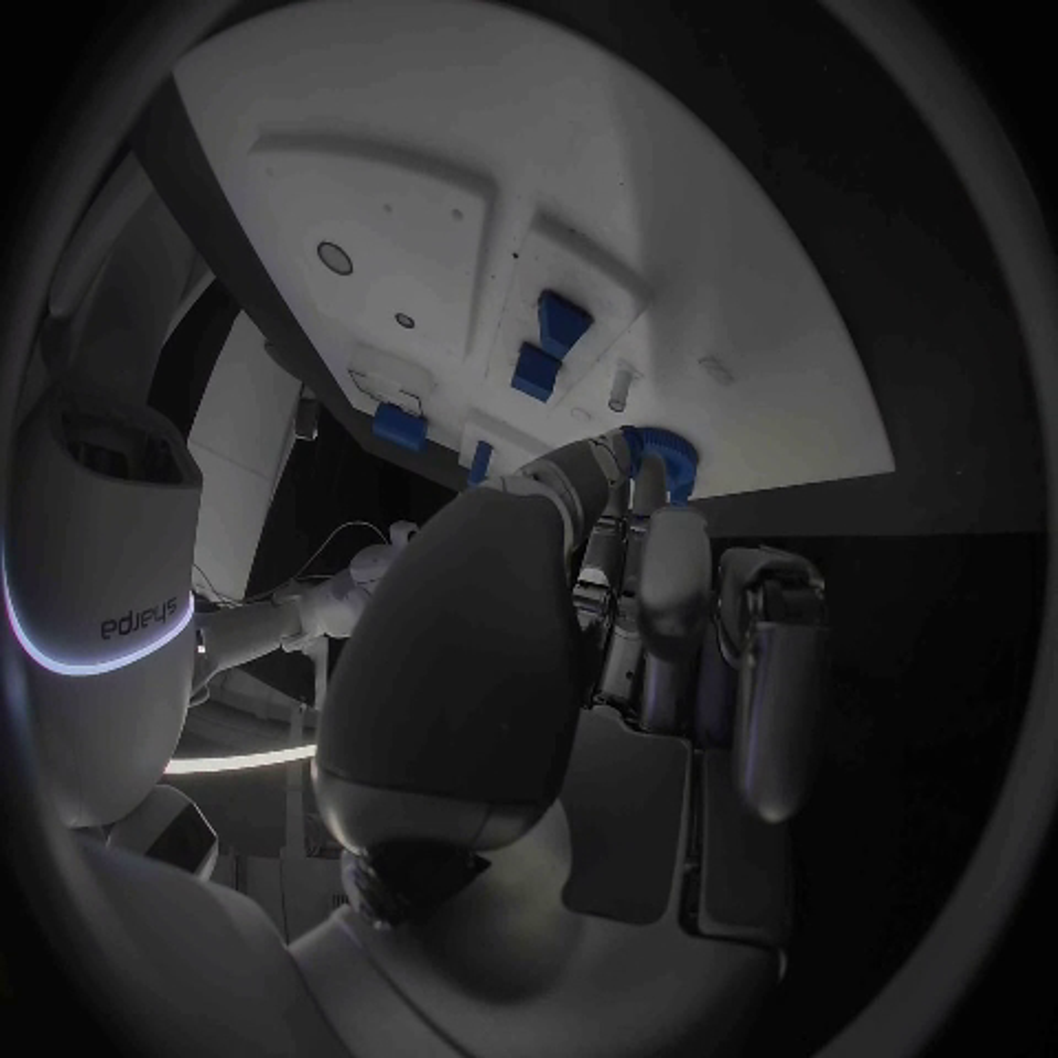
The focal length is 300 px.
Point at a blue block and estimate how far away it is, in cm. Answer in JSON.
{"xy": [563, 325], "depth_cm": 11.0}
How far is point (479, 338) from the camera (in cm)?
16.5
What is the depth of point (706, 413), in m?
0.151
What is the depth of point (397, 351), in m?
0.202
